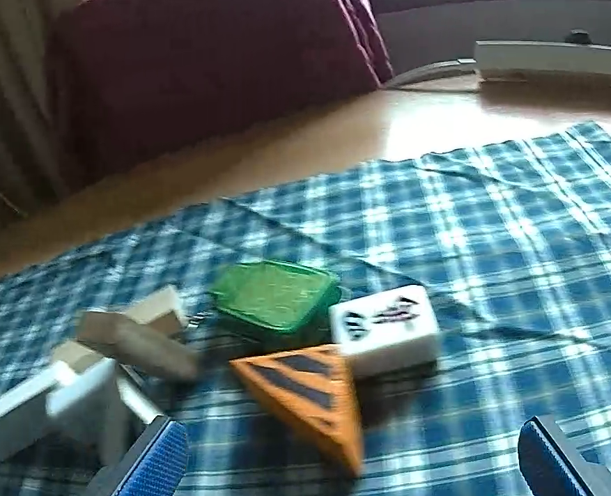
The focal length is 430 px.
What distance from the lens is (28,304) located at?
31.3 cm

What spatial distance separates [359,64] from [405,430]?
395 millimetres

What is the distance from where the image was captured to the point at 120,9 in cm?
45.3

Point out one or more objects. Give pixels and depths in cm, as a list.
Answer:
- flat green box [277,299]: 18.8 cm
- dark red chair [214,38]: 44.5 cm
- orange wedge [308,407]: 13.1 cm
- checked cloth [528,296]: 17.1 cm
- white power strip [566,63]: 32.3 cm
- white mahjong tile [387,332]: 15.8 cm

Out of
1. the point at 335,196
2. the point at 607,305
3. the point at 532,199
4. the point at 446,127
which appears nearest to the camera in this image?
the point at 607,305

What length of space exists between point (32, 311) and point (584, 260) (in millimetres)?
386

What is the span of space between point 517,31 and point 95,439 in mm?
703

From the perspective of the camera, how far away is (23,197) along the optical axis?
709 millimetres

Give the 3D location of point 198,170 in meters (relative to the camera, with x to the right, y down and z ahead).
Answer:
(-0.104, -0.076, 0.400)

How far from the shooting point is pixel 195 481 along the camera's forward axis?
0.151m

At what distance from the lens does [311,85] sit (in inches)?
17.81

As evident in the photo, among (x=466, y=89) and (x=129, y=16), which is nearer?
(x=466, y=89)

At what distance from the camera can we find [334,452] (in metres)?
0.129

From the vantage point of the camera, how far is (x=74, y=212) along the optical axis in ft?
1.437

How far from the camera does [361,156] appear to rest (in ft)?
1.054

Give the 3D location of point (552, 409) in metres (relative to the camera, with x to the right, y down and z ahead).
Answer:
(0.089, 0.058, 0.129)

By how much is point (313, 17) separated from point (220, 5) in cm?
10.9

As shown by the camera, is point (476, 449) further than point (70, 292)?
No
